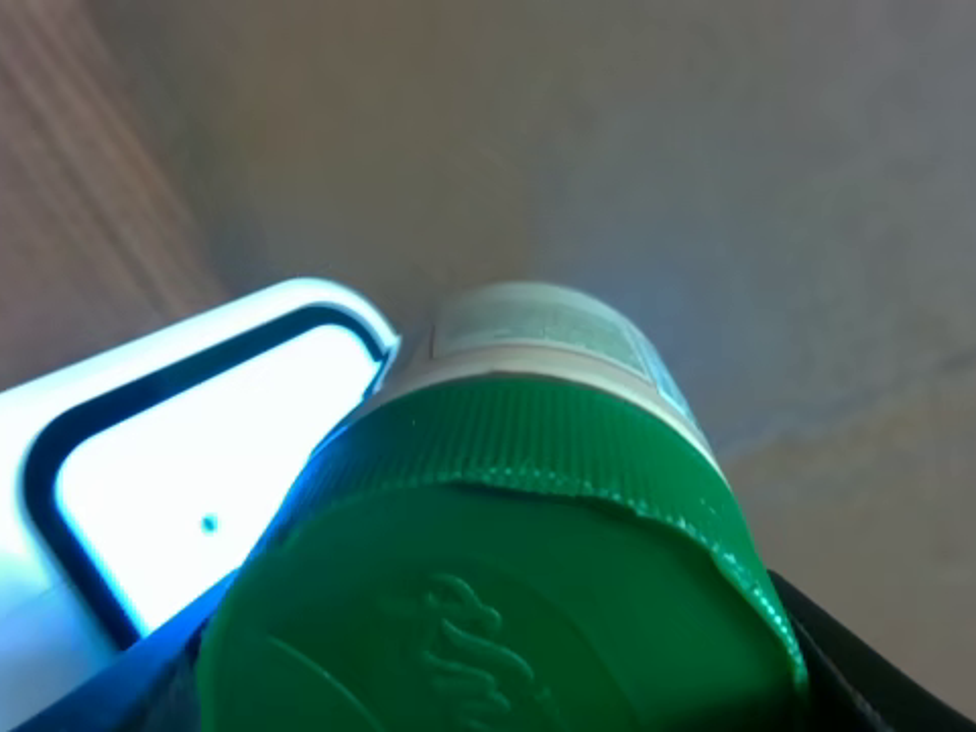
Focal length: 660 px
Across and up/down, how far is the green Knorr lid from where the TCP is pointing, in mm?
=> left 1 mm; up 29 mm
